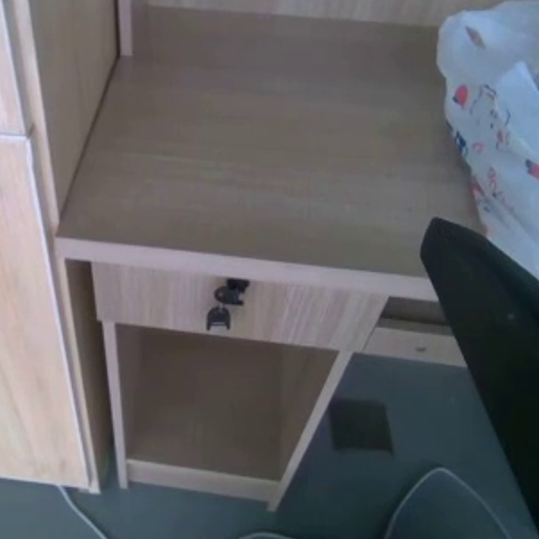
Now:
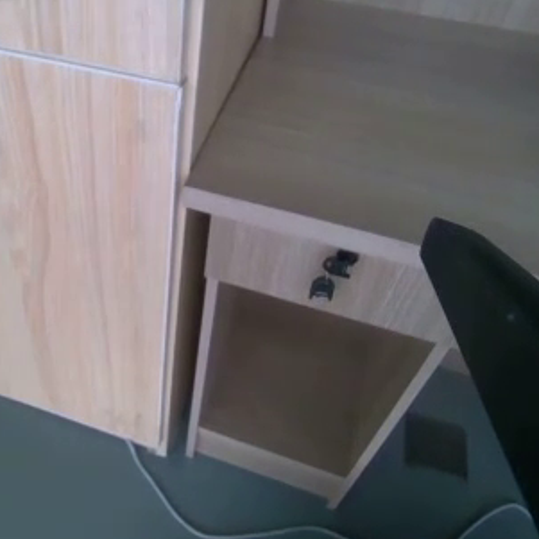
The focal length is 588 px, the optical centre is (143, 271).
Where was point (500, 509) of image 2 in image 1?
[428, 475]
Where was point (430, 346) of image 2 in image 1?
[334, 353]
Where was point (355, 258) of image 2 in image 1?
[245, 285]
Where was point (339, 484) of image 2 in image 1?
[275, 487]
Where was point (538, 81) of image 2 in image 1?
[392, 71]
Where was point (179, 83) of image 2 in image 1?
[26, 133]
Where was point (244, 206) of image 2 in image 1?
[123, 250]
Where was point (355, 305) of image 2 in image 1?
[255, 327]
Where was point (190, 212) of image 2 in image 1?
[69, 262]
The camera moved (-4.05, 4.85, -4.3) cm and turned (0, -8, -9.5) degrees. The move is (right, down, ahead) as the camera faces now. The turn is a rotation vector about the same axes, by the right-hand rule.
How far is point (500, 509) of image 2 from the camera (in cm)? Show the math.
Match in image 1: (428, 475)
Lens distortion: small
Corrected for the turn = (428, 475) rotated by (0, 8, 9.5) degrees = (495, 546)
Parallax in y = 546 − 509 = 37 px
Pixels from centre = 546 − 271 = 275 px
Depth = (focal length × move down − pixels from centre × move ahead) / parallax = (588 × 4.85 − 275 × (-4.3)) / 37 = (2851.8 − (-1182.5)) / 37 = 4034.3 / 37 = 109.0 cm
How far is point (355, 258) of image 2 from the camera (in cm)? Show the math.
Match in image 1: (245, 285)
Lens distortion: small
Corrected for the turn = (245, 285) rotated by (0, 8, 9.5) degrees = (328, 310)
Parallax in y = 310 − 258 = 52 px
Pixels from centre = 310 − 271 = 39 px
Depth = (focal length × move down − pixels from centre × move ahead) / parallax = (588 × 4.85 − 39 × (-4.3)) / 52 = (2851.8 − (-167.7)) / 52 = 3019.5 / 52 = 58.1 cm
